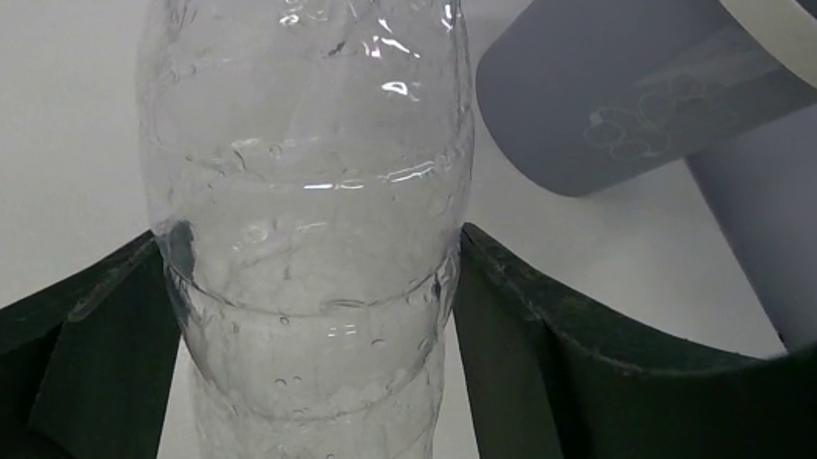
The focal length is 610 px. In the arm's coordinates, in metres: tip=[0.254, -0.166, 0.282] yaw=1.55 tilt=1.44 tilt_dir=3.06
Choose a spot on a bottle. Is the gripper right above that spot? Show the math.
Bottle: pixel (304, 78)
Going straight down, the gripper lands at: (135, 401)
Offset right in the picture: about -0.019 m (measured in the arm's xy plane; from this camera angle, the point appears right of the landing spot)
Offset up in the picture: about 0.016 m
Picture right, in the arm's axes = (cos(yaw), sin(yaw)) = (cos(1.55), sin(1.55)) = (0.021, 1.000)
Picture up, in the arm's axes = (-sin(yaw), cos(yaw)) = (-1.000, 0.021)
Move = offset right * picture right + offset up * picture up = -0.019 * (0.021, 1.000) + 0.016 * (-1.000, 0.021) = (-0.016, -0.019) m
Target = tip + move = (0.254, -0.166) + (-0.016, -0.019) = (0.238, -0.185) m
Distance to move = sqrt((-0.016)^2 + (-0.019)^2) = 0.025 m
Lined up (within 0.02 m)? 0.025 >= 0.02, so no
